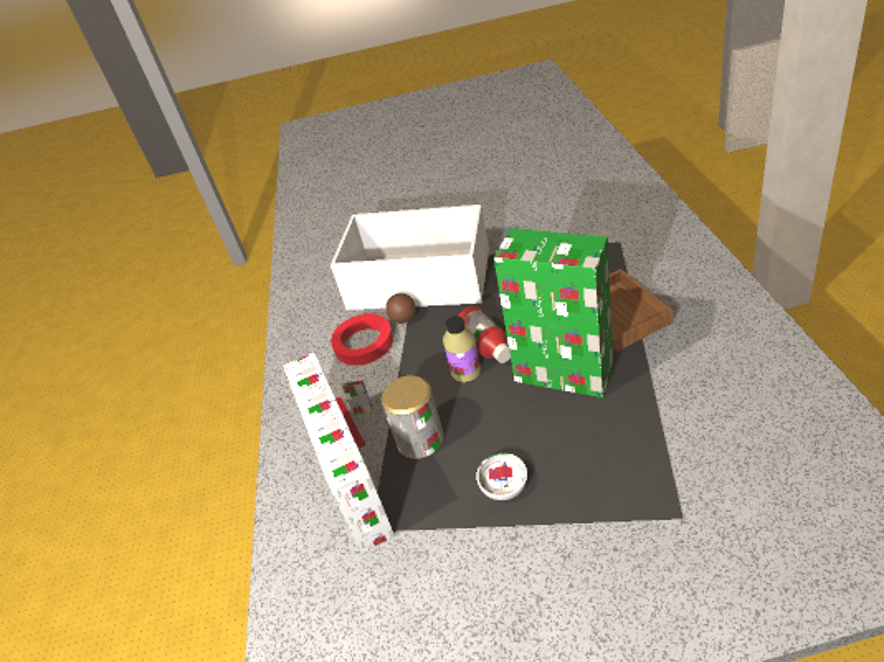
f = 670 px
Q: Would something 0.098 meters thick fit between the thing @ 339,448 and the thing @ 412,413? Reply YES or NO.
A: NO
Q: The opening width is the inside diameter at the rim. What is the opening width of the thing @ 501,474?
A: 0.067 meters
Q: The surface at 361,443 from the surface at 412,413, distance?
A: 0.152 meters
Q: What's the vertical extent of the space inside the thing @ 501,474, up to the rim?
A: 0.018 meters
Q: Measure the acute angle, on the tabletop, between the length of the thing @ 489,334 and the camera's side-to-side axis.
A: 60 degrees
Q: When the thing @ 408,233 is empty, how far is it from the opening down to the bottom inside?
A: 0.107 meters
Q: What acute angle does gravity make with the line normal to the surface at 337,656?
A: 0 degrees
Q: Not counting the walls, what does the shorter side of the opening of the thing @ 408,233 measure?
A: 0.160 meters
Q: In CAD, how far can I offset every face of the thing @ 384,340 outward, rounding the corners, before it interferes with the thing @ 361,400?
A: 0.104 meters
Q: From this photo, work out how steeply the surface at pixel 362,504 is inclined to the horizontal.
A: 90 degrees
